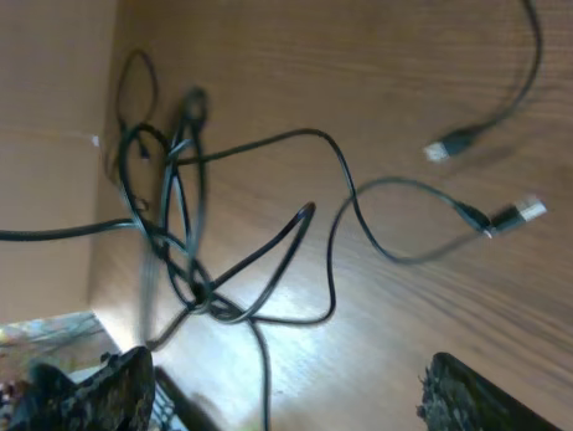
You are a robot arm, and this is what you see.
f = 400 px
<question>Please say if the small plug at pixel 525,210 is on the left or right of the tool. Answer in JSON.</question>
<answer>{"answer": "right"}</answer>
<question>How far away along the pointing direction is the small plug at pixel 525,210 from the gripper fingertips (meters)? Roughly is fine. Answer in JSON.</question>
<answer>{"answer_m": 0.19}</answer>
